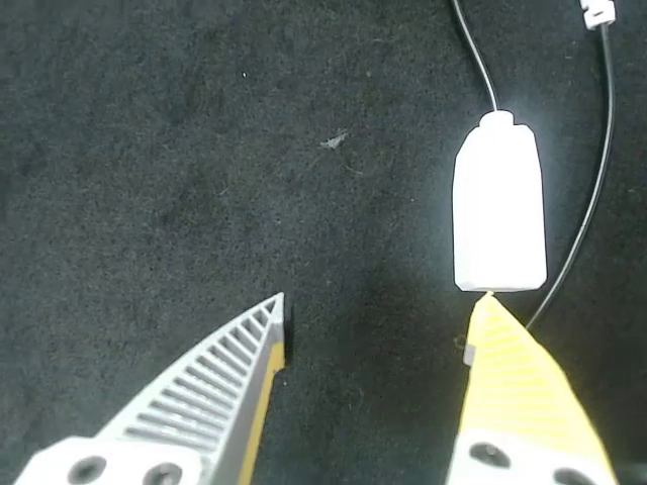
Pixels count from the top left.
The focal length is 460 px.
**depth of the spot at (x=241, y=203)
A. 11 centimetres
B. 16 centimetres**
B

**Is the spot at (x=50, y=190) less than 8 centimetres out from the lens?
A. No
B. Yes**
A

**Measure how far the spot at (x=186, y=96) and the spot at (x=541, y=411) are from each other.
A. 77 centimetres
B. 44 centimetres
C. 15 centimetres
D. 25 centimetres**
C

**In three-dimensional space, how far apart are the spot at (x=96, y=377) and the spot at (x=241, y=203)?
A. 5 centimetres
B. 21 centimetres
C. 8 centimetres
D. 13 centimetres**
C

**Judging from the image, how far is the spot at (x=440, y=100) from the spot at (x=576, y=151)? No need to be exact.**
5 centimetres.

